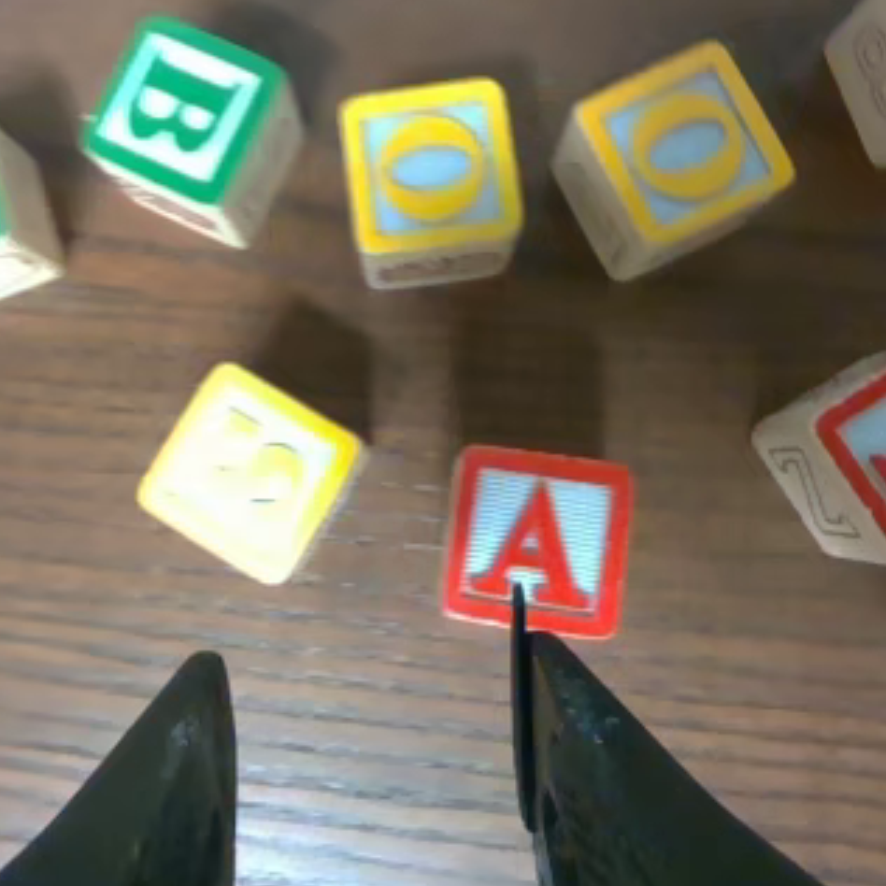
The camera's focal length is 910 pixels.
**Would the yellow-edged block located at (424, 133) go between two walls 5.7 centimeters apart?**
Yep

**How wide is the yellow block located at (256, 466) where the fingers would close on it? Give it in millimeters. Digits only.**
31

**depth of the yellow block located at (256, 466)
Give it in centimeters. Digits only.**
15.9

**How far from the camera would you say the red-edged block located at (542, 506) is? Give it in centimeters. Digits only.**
15.5

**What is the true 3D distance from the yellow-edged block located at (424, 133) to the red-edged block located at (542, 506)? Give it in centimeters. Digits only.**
6.9

